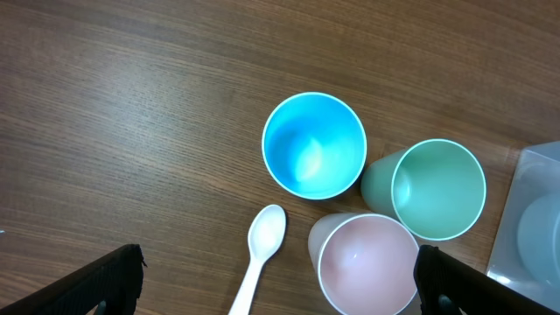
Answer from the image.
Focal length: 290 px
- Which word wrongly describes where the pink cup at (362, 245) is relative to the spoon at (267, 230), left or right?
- Left.
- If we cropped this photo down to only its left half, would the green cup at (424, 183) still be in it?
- No.
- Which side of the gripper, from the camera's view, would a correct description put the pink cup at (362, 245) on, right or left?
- Right.
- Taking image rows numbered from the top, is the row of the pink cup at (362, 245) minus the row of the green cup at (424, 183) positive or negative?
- Positive.
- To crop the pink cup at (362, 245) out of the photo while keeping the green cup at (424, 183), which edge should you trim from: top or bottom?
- Bottom.
